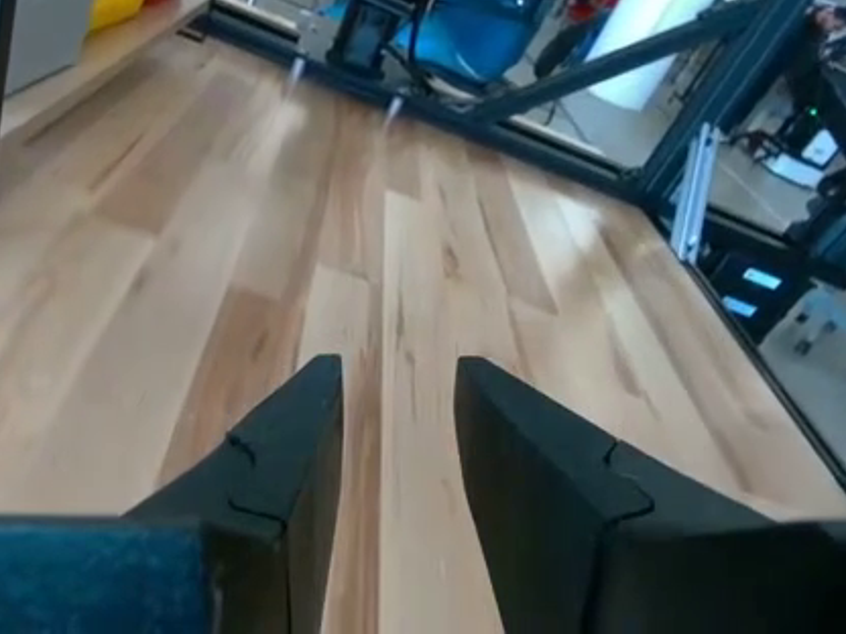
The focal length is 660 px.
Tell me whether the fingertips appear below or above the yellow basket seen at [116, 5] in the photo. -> below
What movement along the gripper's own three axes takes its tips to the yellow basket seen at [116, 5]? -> left by 16.8 centimetres; up by 7.5 centimetres; forward by 37.5 centimetres
